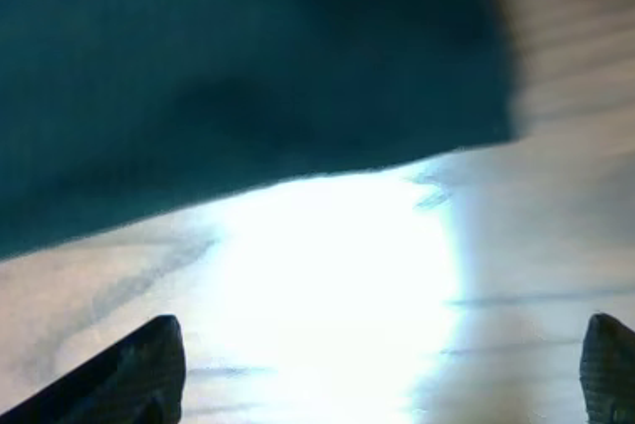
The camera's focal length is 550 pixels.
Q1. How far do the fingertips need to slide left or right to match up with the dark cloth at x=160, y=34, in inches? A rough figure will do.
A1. Measured left/right from the fingertips, the dark cloth at x=160, y=34 sits 3 inches to the left.

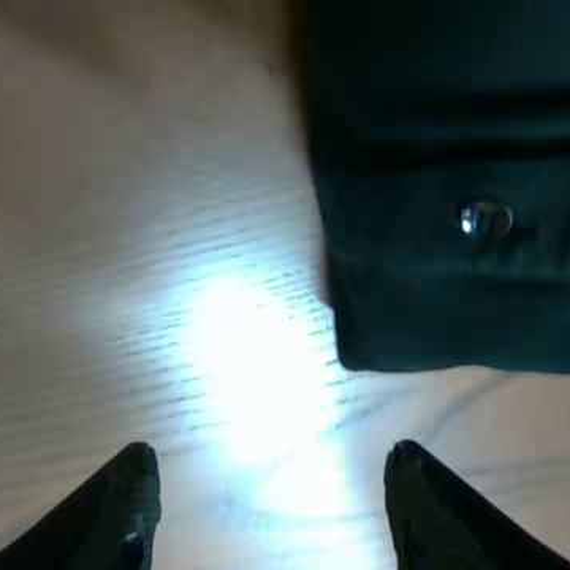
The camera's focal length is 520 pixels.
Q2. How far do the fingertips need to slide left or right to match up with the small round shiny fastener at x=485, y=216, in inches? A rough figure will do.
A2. Measured left/right from the fingertips, the small round shiny fastener at x=485, y=216 sits 3 inches to the right.

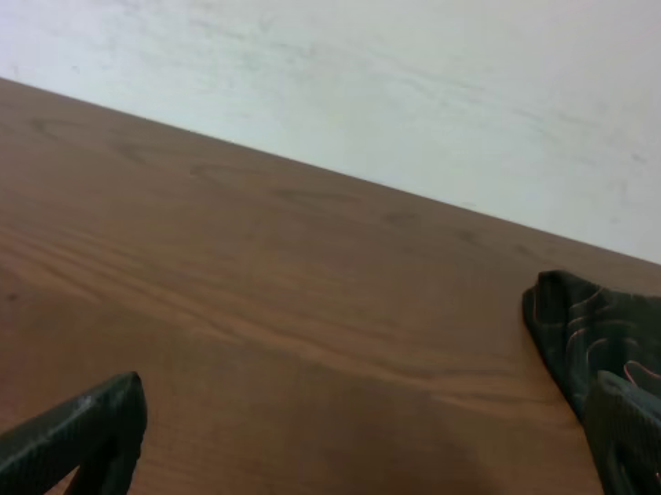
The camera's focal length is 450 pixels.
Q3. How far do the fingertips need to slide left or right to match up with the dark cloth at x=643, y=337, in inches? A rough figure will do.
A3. Measured left/right from the fingertips, the dark cloth at x=643, y=337 sits 9 inches to the right.

